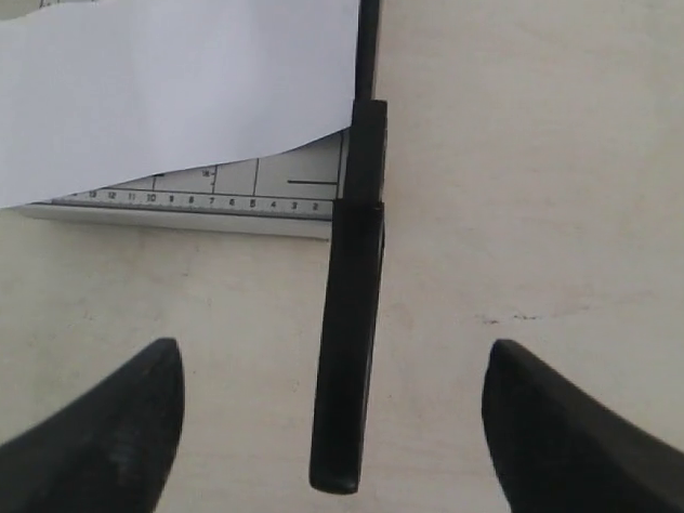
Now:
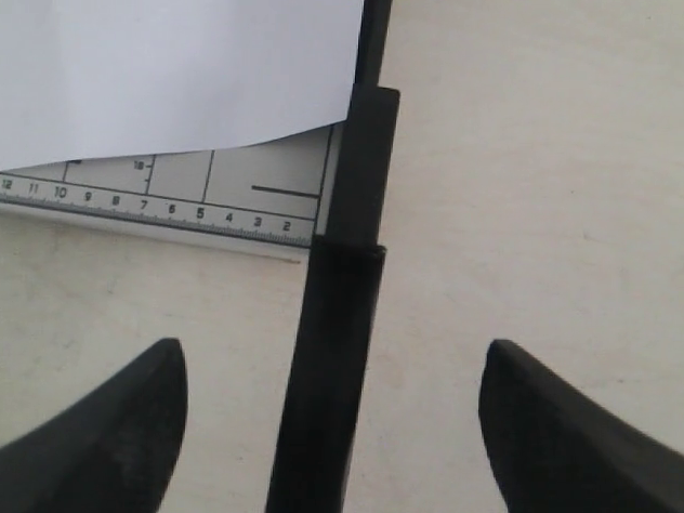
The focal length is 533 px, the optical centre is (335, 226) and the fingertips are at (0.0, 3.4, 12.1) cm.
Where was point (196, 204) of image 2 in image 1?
[249, 197]
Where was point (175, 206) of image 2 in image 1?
[234, 199]
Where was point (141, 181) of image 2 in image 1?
[208, 184]
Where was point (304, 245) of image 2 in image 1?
[329, 218]
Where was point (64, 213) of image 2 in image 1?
[154, 213]
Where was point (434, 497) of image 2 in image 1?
[446, 409]
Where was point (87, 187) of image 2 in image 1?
[170, 192]
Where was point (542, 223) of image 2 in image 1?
[513, 194]
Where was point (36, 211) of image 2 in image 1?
[133, 213]
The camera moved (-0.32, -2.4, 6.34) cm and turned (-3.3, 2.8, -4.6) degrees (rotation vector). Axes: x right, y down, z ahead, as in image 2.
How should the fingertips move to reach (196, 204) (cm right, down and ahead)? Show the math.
Same point in image 1: (249, 197)
Lens distortion: small
Without the rotation = (249, 197) rotated by (3.3, -2.8, 4.6) degrees = (225, 158)
Shift in y = 158 - 204 = -46 px
Pixels from centre = 158 - 226 = -68 px
Depth = (focal length · move down - pixels from centre · move ahead) / shift = (533 · (-2.4) - (-68) · 6.34) / (-46) = (-1279.2 - (-431.12)) / (-46) = -848.08 / (-46) = 18.4 cm
Right of the camera = (x - centre x) · depth / focal length = (196 - 335) · 18.4 / 533 = -4.8 cm
Down from the camera = (y - centre y) · depth / focal length = (204 - 226) · 18.4 / 533 = -0.8 cm
From the fingertips = (right, down, depth) - fingertips = (-4.8, -0.8, 18.4) - (0.0, 3.4, 12.1) = (-4.8, -4.2, 6.3) cm
Is that point where the fingertips would close? no
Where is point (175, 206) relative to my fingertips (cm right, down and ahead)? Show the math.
Same point in image 1: (234, 199)
Lens distortion: small
Without the rotation = (234, 199) rotated by (3.3, -2.8, 4.6) degrees = (210, 158)
Shift in y = 158 - 206 = -48 px
Pixels from centre = 158 - 226 = -68 px
Depth = (focal length · move down - pixels from centre · move ahead) / shift = (533 · (-2.4) - (-68) · 6.34) / (-48) = (-1279.2 - (-431.12)) / (-48) = -848.08 / (-48) = 17.7 cm
Right of the camera = (x - centre x) · depth / focal length = (175 - 335) · 17.7 / 533 = -5.3 cm
Down from the camera = (y - centre y) · depth / focal length = (206 - 226) · 17.7 / 533 = -0.7 cm
From the fingertips = (right, down, depth) - fingertips = (-5.3, -0.7, 17.7) - (0.0, 3.4, 12.1) = (-5.3, -4.1, 5.6) cm
Is that point where the fingertips would close? no
